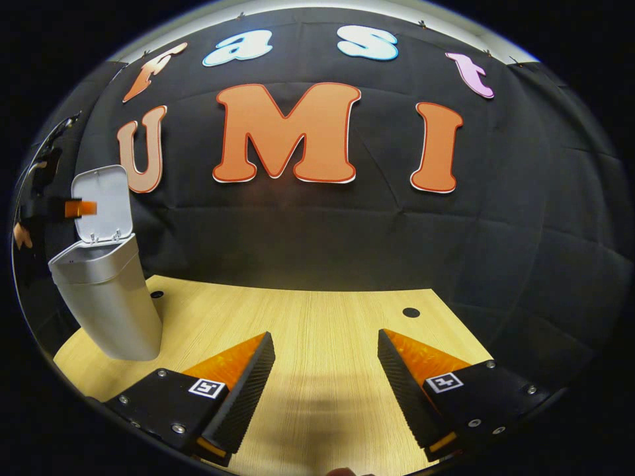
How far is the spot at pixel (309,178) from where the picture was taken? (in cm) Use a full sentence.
Relative to the camera, the spot at pixel (309,178) sits at a depth of 48.0 cm.
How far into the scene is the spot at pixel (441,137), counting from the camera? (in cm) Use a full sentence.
The distance between the lens and the spot at pixel (441,137) is 41.8 cm.
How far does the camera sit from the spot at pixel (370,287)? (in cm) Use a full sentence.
The distance from the camera to the spot at pixel (370,287) is 63.4 cm.
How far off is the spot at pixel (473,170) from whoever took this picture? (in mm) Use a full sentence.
The spot at pixel (473,170) sits 450 mm from the camera.
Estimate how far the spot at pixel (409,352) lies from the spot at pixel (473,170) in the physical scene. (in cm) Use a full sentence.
From the spot at pixel (473,170) to the spot at pixel (409,352) it is 60.3 cm.
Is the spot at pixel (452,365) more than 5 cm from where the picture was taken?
yes
